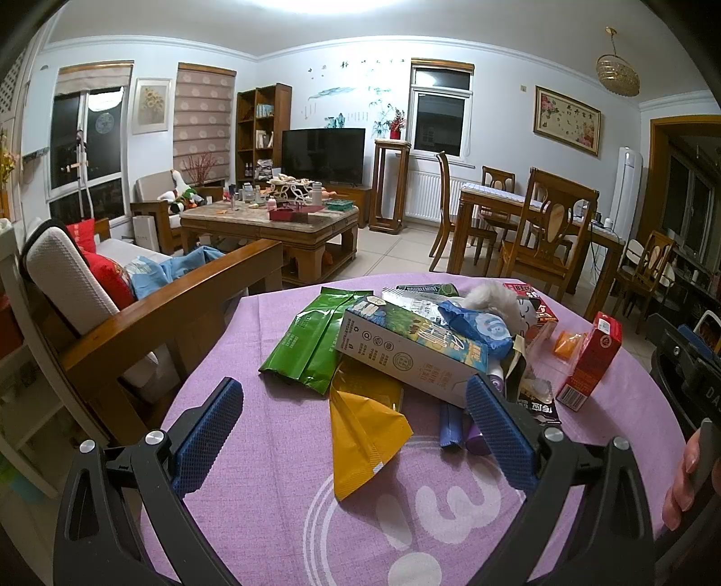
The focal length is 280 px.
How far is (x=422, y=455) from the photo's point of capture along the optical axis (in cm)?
18.3

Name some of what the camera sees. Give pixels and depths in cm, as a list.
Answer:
- purple tablecloth (271, 487): 15.2 cm
- white fluffy ball (491, 298): 28.4 cm

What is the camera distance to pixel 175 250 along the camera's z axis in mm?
2260

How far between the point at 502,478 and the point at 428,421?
0.08 metres

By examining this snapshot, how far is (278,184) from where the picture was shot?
215.0cm

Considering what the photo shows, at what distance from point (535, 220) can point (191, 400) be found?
5.789 ft

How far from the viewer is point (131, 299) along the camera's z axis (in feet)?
2.32

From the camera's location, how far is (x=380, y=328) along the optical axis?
217 millimetres

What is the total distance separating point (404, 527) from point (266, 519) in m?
0.09

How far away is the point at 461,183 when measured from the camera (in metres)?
3.07

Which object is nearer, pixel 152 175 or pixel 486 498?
pixel 486 498

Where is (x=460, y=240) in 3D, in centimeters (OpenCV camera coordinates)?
(77.2, -45.2, 191.4)

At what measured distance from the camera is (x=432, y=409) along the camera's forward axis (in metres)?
0.22

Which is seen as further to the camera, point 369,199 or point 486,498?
point 369,199

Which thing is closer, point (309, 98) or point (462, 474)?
point (462, 474)

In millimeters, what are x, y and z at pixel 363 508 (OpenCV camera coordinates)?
(5, 134, 146)

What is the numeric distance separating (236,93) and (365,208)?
2709mm

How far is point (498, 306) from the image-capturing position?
281 mm
